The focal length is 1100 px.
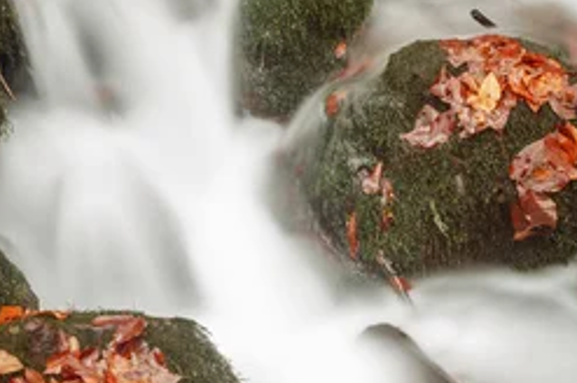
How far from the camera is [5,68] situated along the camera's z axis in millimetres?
6011

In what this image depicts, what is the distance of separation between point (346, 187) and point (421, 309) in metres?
0.74

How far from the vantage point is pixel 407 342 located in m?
5.01

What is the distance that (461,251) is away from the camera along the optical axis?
5.54m

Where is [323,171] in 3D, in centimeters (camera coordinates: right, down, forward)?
(19, -11, 585)

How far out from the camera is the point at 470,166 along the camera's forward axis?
546 cm

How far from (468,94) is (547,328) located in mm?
1256

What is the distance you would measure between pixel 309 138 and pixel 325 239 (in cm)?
59

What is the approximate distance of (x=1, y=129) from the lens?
5.52 metres

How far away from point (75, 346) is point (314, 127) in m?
2.34

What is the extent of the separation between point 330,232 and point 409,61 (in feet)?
3.25

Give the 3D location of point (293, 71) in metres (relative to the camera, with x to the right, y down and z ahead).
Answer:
(0.03, -0.68, 6.30)

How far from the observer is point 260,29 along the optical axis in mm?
6303

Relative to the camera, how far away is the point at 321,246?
5.82 m

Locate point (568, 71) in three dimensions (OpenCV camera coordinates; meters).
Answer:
(1.50, -0.65, 5.79)

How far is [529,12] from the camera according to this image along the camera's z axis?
684 cm

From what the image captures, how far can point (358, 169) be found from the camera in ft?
18.6
